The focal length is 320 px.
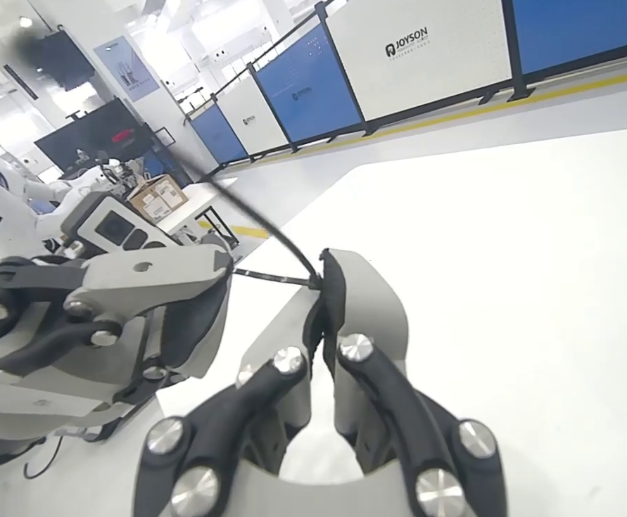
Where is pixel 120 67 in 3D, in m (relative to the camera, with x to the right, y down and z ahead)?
(-1.718, -1.726, 3.128)

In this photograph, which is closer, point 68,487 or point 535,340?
point 535,340

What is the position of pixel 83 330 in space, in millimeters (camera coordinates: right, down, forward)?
(-77, 25, 113)

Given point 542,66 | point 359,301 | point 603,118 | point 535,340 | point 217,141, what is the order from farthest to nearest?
point 217,141
point 542,66
point 603,118
point 535,340
point 359,301

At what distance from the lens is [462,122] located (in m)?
1.913

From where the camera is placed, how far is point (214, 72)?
4534 millimetres

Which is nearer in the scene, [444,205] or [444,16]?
[444,205]

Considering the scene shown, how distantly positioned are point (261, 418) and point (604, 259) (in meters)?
0.303

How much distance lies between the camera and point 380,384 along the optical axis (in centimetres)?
7.3

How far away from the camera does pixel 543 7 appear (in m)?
1.474

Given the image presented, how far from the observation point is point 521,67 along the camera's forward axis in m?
1.681

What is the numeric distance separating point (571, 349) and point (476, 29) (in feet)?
7.052

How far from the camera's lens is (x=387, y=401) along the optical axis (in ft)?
0.229

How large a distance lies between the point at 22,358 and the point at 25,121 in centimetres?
501.2

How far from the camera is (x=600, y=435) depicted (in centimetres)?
16.0

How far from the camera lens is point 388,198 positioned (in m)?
0.502

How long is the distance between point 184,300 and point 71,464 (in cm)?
209.3
